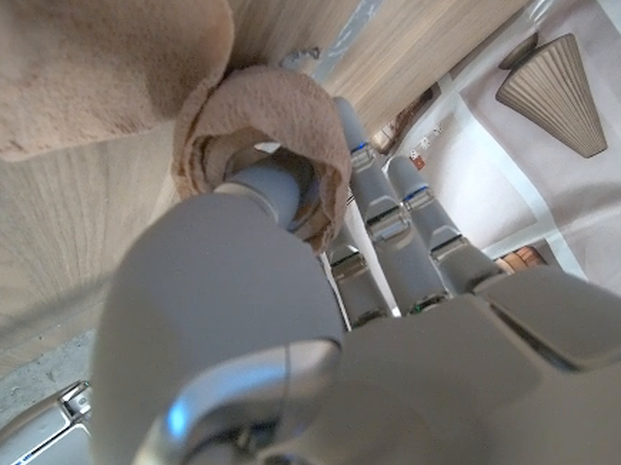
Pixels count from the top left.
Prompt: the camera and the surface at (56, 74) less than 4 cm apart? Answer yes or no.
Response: No.

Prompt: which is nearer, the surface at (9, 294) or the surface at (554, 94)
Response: When the surface at (9, 294) and the surface at (554, 94) are compared by distance to the camera, the closer is the surface at (9, 294).

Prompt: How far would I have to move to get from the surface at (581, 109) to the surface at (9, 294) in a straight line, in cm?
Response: The real-world distance between the surface at (581, 109) and the surface at (9, 294) is approximately 51.3 cm.

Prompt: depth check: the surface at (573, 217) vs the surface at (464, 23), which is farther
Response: Between the surface at (573, 217) and the surface at (464, 23), the object deeper in the scene is the surface at (573, 217).

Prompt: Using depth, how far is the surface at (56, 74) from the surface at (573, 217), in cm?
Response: The vector from the surface at (56, 74) to the surface at (573, 217) has a length of 45.9 cm.

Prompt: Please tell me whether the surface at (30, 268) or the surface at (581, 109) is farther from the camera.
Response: Of the surface at (30, 268) and the surface at (581, 109), the one farther from the camera is the surface at (581, 109).

